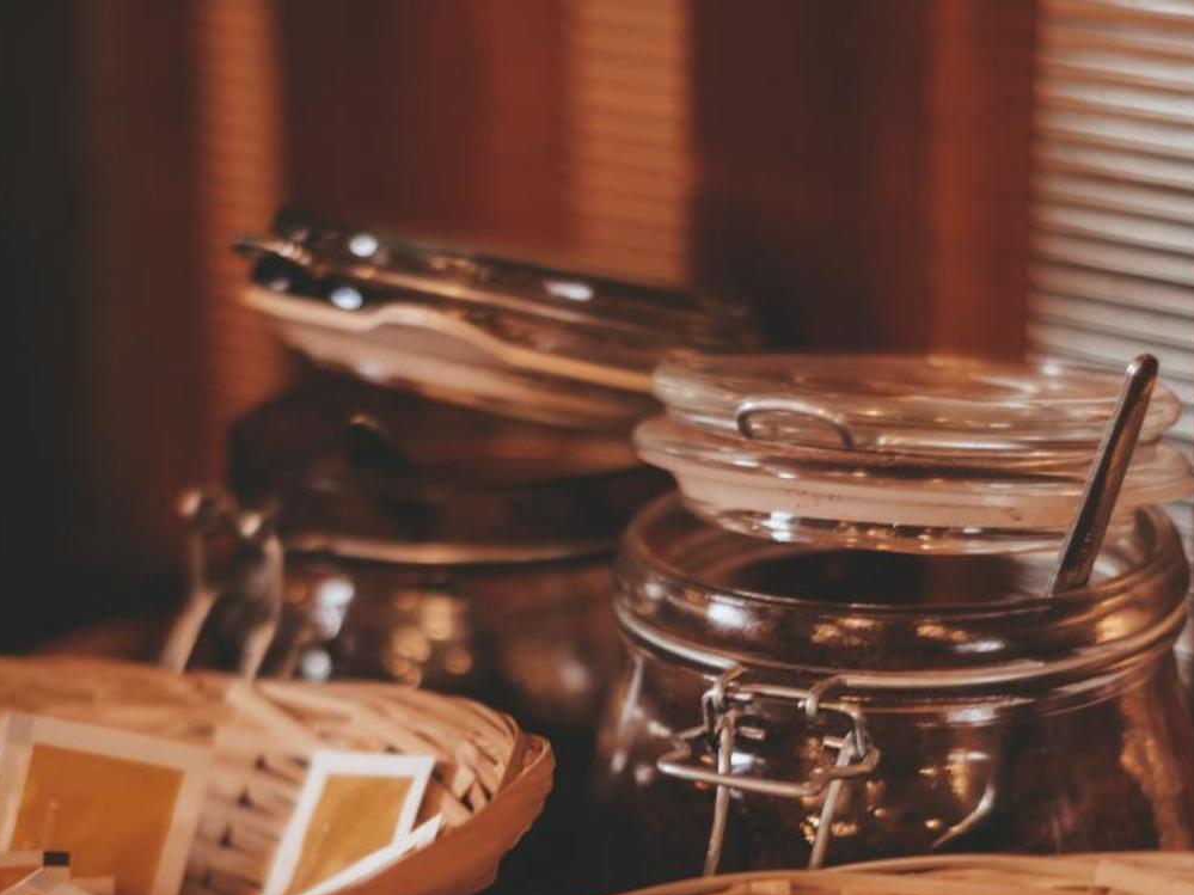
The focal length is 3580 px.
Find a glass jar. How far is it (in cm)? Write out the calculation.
Location: (441, 485)
Opposite edges: (451, 251), (508, 887)
Apparent size = sqrt((508 - 451)^2 + (887 - 251)^2) = 639 px
Actual size ≈ 13.7 cm
Distance from the camera = focal length * actual size / apparent size = 3580 * 13.7 / 639 = 76.8 cm
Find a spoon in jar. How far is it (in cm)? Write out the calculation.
Location: (1106, 476)
Opposite edges: (1065, 590), (1149, 354)
Apparent size = sqrt((1149 - 1065)^2 + (590 - 354)^2) = 251 px
Actual size ≈ 4.5 cm
Distance from the camera = focal length * actual size / apparent size = 3580 * 4.5 / 251 = 64.2 cm
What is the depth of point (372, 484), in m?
0.767
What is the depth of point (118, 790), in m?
0.718
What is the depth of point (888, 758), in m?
0.664
